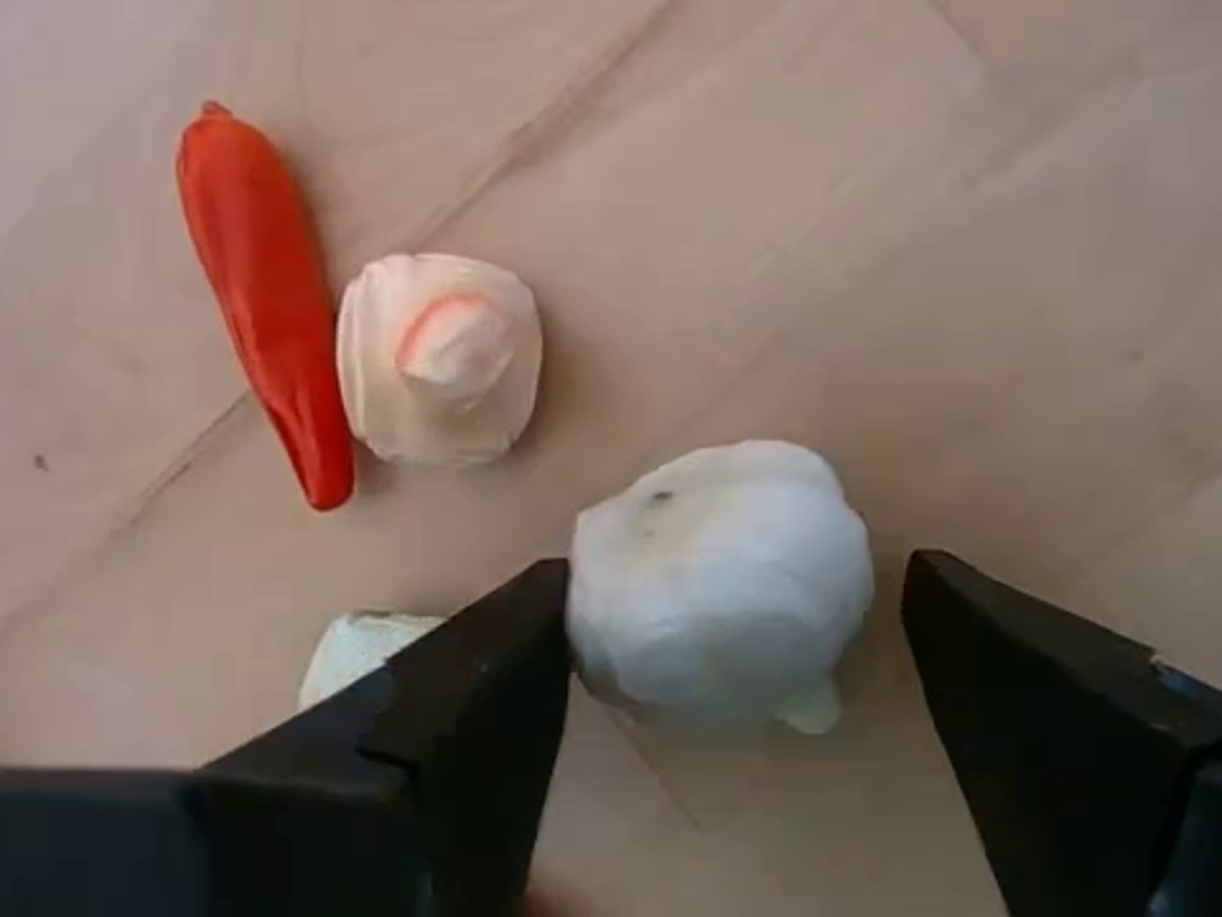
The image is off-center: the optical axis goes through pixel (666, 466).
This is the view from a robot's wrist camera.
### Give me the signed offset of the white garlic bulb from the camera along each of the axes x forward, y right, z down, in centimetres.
[8.8, 0.6, 1.2]

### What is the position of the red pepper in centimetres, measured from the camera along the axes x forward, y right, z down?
[11.2, -5.5, -2.4]

